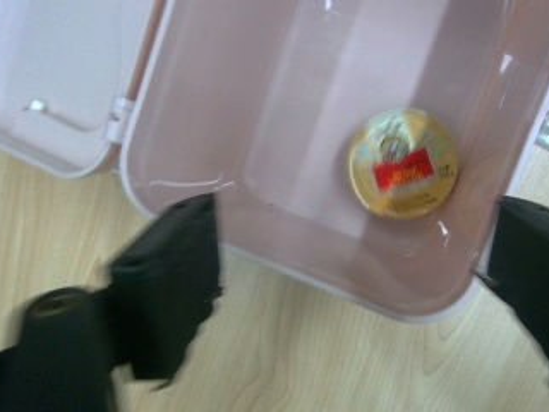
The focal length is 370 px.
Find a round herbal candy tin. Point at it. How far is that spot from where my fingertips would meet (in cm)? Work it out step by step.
Where the fingertips would meet: pixel (352, 231), depth ≈ 11.4 cm
Round herbal candy tin: pixel (402, 151), depth ≈ 25.2 cm
Ahead = object depth - fingertip depth = 25.2 - 11.4 = 13.8 cm
Right of the fingertips ≈ 4.5 cm
Down from the fingertips ≈ -4.4 cm
Straight-line distance = sqrt(ahead^2 + right^2 + down^2) = sqrt(13.8^2 + 4.5^2 + (-4.4)^2) = 15.2 cm
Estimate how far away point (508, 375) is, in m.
0.26
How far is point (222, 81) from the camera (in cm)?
21.2
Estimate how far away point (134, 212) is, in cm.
30.2
